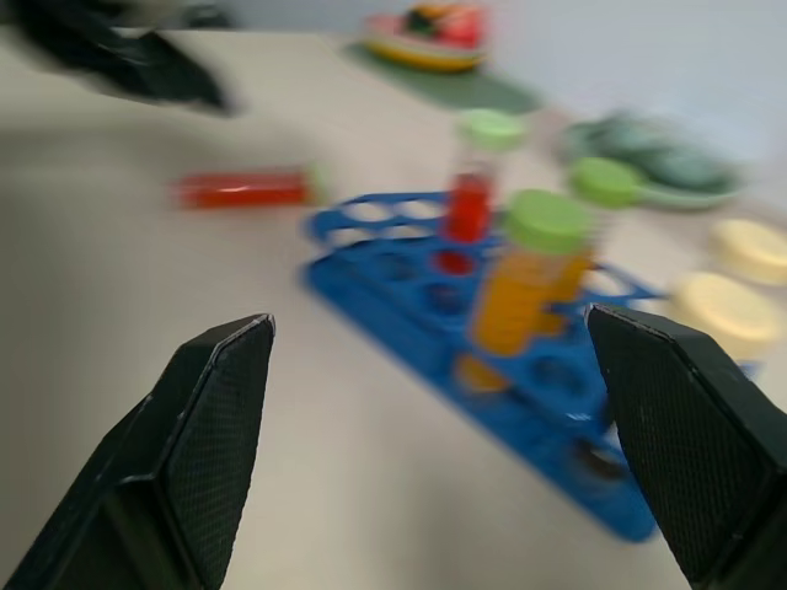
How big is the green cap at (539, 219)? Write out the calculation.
Physical size ~ 3.0 cm
Opposite edges: (510, 209), (586, 237)
Size in the image = sqrt((586 - 510)**2 + (237 - 209)**2) = 81 px
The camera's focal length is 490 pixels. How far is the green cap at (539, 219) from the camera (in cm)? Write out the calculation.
Depth = focal length * physical size / size in the image = 490 * 3.0 / 81 = 18.1 cm
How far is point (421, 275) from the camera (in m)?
0.28
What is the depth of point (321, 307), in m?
0.32
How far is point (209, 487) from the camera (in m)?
0.07
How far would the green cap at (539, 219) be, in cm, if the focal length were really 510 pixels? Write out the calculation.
Depth = focal length * physical size / size in the image = 510 * 3.0 / 81 = 18.9 cm
